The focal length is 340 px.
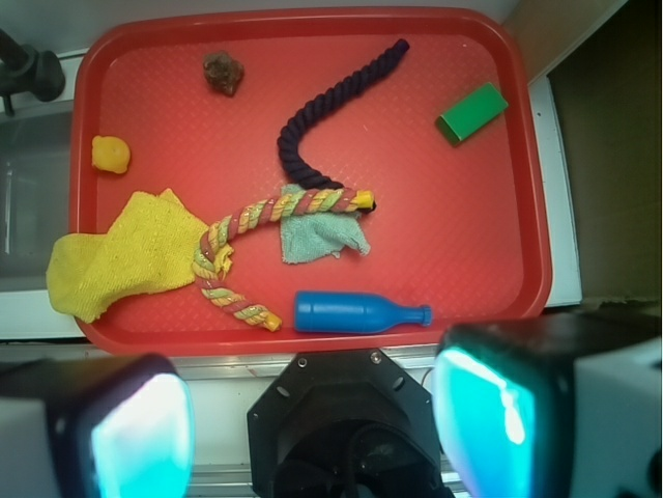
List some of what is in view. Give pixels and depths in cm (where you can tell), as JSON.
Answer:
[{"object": "pale teal cloth", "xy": [322, 238], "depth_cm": 29.8}, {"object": "red tray", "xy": [518, 269], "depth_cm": 30.2}, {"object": "yellow towel", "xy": [115, 253], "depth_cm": 28.4}, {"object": "multicoloured rope", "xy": [258, 220]}, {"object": "dark navy rope", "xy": [326, 109]}, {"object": "yellow rubber duck", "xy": [111, 155], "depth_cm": 30.0}]

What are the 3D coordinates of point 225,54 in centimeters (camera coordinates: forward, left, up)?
(30.4, 8.2, 18.2)

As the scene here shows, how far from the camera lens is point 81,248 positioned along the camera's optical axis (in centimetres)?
28.1

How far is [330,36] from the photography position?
0.32m

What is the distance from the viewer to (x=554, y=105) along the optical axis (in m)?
0.32

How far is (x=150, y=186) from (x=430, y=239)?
0.26 m

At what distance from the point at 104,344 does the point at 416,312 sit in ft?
0.88

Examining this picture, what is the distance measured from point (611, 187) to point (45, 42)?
21.92 inches

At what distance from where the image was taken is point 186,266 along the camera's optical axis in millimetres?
298

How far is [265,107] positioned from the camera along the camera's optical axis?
31.8 cm

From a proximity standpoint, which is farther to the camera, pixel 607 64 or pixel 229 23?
pixel 229 23

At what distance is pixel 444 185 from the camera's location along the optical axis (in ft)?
1.01

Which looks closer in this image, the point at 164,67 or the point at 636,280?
the point at 636,280

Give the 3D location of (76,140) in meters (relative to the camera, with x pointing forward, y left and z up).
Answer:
(0.300, 0.220, 0.104)

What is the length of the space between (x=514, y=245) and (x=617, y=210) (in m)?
0.09

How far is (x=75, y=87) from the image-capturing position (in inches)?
12.11

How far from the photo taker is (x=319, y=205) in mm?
289
